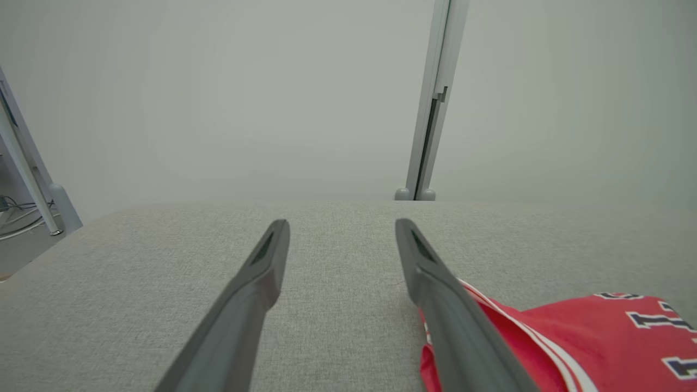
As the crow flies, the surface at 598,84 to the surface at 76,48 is 123.6 centimeters.
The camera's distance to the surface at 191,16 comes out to 54.3 centimeters.
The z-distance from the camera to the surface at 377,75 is 61.9 centimeters.
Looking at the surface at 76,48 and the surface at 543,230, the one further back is the surface at 76,48.
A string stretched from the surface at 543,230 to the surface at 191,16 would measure 76.6 centimeters.
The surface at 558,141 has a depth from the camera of 69.8 centimeters.
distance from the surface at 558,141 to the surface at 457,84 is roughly 32.9 centimeters
